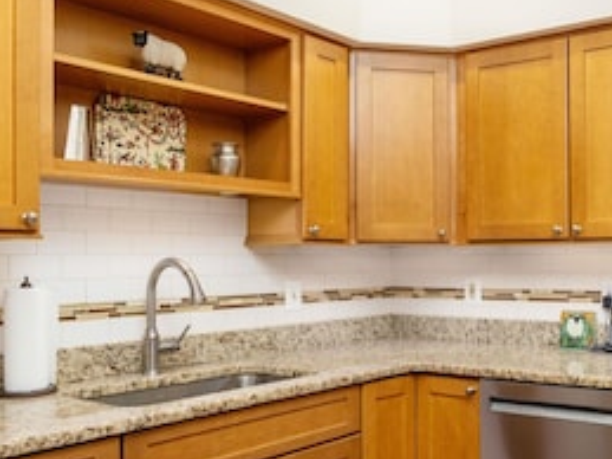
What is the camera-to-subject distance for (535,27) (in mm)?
2721

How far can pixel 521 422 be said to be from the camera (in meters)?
2.33

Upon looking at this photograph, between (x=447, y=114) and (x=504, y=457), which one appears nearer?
(x=504, y=457)

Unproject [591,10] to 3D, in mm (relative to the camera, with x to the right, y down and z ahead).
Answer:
(1064, -828, 2538)

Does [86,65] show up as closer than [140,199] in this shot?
Yes

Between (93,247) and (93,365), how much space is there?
39 cm

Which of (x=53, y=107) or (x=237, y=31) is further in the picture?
(x=237, y=31)

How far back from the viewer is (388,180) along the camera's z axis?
3023 millimetres

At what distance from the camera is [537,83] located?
2744 millimetres

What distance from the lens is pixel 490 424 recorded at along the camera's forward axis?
2420mm

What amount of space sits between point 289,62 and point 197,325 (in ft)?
3.45

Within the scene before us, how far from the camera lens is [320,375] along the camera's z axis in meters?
2.44

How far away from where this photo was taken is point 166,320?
2.77 m

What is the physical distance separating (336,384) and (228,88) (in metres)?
1.27

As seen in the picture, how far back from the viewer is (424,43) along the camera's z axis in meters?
3.02

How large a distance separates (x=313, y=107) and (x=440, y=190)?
24.6 inches

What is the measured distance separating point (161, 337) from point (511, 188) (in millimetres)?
1431

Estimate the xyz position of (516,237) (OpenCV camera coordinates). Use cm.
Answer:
(85, 3, 280)

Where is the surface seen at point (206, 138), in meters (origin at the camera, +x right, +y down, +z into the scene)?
(-0.35, -0.35, 2.93)

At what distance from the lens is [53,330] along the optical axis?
233cm

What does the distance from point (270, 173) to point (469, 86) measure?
2.96ft
